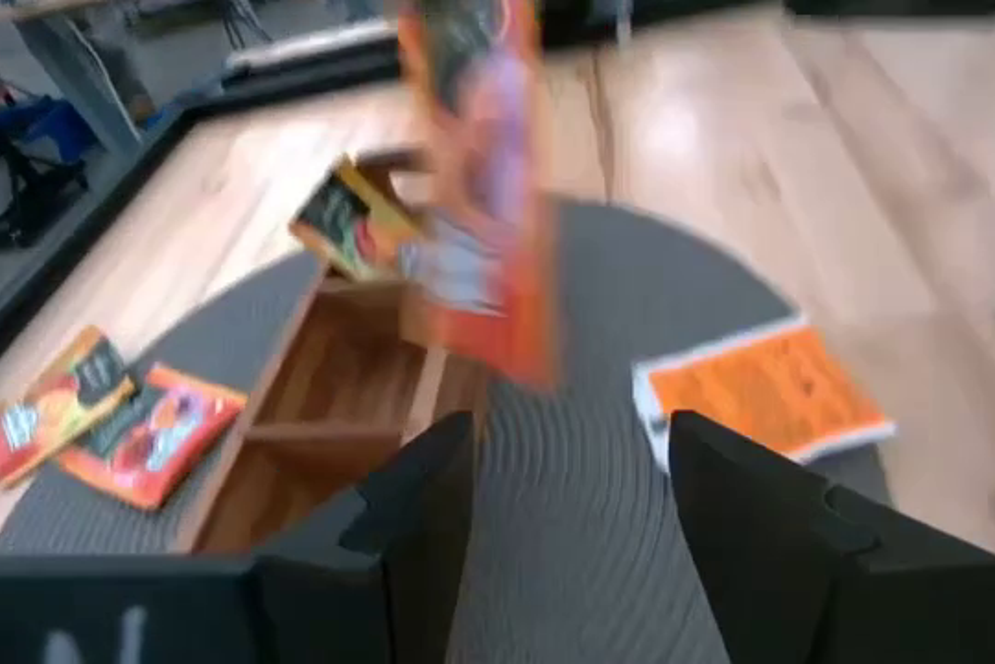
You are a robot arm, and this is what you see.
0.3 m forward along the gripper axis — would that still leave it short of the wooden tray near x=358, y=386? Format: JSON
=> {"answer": false}
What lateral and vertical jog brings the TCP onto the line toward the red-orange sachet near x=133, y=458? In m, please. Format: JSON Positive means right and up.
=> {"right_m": -0.192, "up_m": -0.093}
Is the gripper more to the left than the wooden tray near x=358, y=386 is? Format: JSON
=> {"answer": false}
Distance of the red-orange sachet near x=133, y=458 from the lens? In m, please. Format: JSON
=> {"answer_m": 0.278}
